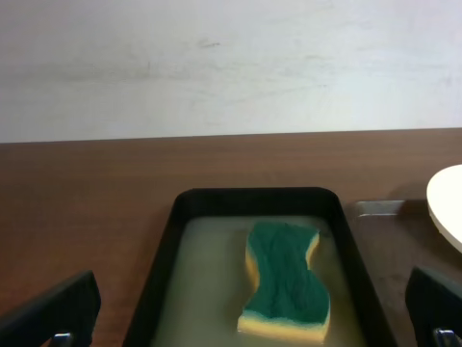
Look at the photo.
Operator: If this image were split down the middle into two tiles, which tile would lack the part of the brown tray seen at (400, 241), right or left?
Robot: Left.
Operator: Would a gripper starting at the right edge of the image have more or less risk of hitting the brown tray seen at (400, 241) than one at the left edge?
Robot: More.
